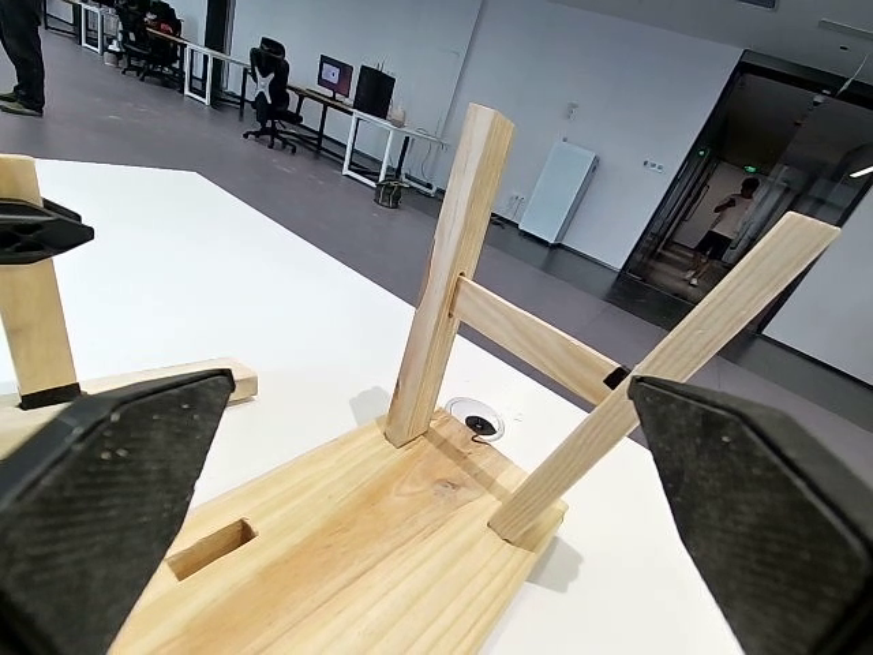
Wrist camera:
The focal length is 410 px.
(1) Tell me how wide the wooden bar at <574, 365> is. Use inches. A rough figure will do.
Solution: 1 inch
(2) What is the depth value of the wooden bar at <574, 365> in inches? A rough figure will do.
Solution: 9 inches
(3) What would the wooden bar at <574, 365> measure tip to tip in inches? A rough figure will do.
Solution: 4 inches
